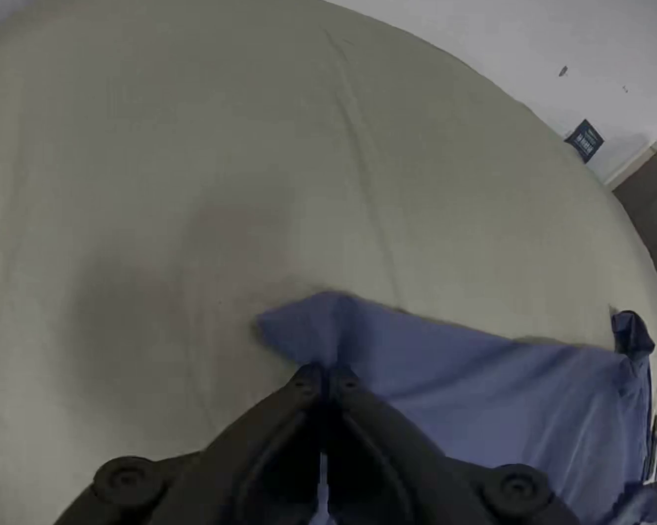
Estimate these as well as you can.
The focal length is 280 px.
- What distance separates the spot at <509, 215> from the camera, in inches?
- about 8.8 in
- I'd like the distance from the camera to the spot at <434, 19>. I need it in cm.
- about 51.3 cm
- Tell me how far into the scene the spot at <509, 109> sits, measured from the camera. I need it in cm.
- about 46.3 cm
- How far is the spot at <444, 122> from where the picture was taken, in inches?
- about 10.4 in
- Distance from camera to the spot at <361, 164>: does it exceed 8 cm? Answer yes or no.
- yes
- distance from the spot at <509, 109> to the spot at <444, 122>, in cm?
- about 37.5 cm
